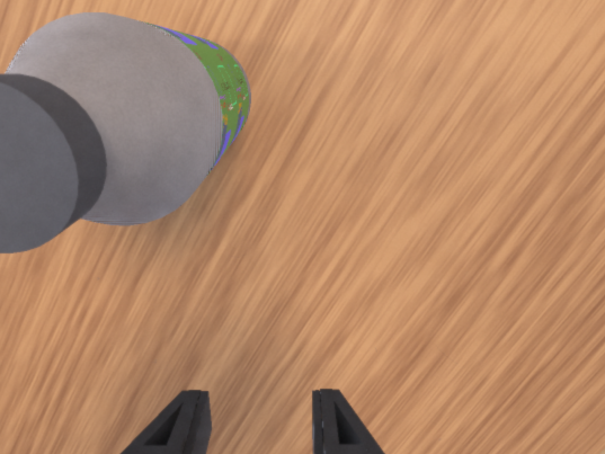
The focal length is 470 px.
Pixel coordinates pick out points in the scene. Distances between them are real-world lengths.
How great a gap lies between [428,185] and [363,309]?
87 mm

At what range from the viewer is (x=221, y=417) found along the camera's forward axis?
321 millimetres

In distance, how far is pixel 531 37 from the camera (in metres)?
0.245

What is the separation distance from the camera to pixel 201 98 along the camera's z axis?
12.6cm

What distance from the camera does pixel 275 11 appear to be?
238mm

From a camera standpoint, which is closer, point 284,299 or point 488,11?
point 488,11

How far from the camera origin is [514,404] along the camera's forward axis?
0.322 m

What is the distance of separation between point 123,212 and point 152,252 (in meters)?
0.169

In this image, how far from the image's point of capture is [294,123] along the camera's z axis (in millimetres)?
256

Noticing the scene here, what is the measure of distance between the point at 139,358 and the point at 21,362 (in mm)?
77

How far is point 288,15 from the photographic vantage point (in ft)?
0.783

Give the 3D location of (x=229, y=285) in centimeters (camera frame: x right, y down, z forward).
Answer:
(-4.5, 3.6, 28.8)

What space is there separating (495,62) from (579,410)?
0.246 m

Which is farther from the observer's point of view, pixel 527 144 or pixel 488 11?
pixel 527 144

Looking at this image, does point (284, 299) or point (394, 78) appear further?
point (284, 299)

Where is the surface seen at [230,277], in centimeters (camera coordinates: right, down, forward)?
(-4.4, 3.1, 28.6)

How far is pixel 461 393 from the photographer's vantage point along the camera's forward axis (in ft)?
1.044
